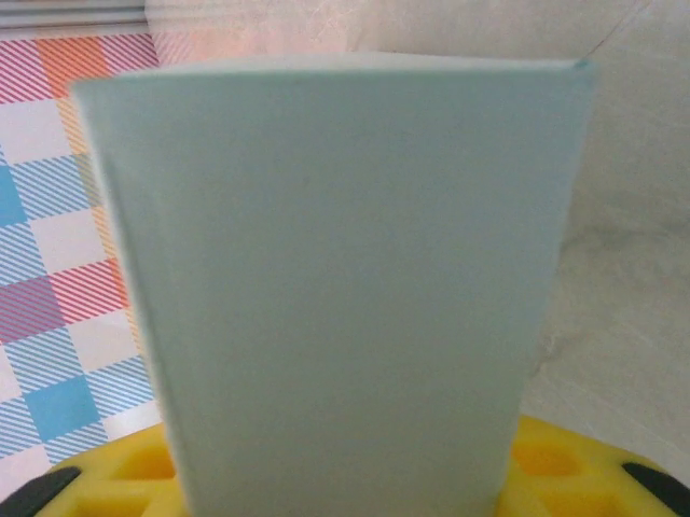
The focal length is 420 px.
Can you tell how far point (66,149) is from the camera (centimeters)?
66.3 cm.
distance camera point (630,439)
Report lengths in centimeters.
11.7 cm.
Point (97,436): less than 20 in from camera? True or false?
False.
